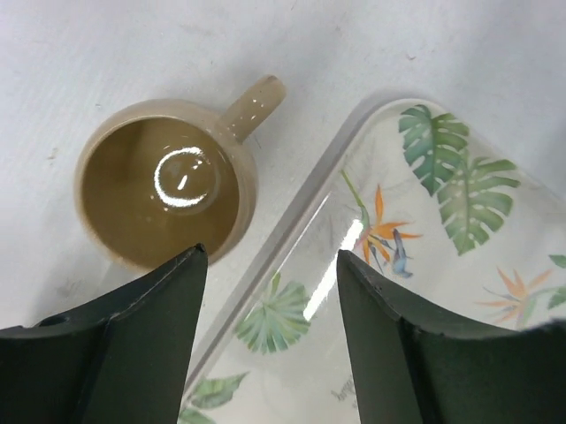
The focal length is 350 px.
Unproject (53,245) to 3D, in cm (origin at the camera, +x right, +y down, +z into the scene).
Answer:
(-17.2, 2.2, 26.0)

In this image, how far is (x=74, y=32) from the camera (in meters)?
0.230

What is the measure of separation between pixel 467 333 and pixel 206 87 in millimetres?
234

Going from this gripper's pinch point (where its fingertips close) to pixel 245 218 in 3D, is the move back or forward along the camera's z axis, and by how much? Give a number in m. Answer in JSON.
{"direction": "forward", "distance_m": 0.045}

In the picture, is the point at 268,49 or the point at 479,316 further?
the point at 479,316

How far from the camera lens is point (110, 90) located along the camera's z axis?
241 mm

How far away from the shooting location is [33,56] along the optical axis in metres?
0.230

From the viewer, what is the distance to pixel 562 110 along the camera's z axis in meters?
0.282

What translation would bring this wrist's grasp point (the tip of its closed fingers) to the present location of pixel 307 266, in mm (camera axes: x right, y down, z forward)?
(26, 24, 134)

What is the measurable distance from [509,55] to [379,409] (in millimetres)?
294

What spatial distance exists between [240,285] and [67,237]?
13.6 centimetres

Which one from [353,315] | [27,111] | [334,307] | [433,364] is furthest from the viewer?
[334,307]

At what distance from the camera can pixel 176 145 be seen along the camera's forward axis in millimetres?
243

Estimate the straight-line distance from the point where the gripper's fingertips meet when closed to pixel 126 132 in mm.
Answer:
114

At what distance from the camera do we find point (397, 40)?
256 millimetres

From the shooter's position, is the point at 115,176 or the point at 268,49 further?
the point at 268,49

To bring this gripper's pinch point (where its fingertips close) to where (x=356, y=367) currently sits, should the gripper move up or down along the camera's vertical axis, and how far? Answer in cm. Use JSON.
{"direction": "down", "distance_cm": 3.1}

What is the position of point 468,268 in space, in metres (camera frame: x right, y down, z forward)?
(0.164, 0.046, 0.302)

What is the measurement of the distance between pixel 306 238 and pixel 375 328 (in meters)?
0.193

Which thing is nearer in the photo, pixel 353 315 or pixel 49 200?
pixel 353 315

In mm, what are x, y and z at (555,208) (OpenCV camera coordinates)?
(241, -6, 301)

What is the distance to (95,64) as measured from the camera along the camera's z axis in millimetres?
236

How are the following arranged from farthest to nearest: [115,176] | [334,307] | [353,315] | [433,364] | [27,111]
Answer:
1. [334,307]
2. [27,111]
3. [115,176]
4. [353,315]
5. [433,364]

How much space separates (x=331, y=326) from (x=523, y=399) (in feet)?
0.886

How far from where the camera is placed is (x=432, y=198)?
0.930ft

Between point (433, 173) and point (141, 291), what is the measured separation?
25.1cm

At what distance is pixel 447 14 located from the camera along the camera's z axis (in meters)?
0.255
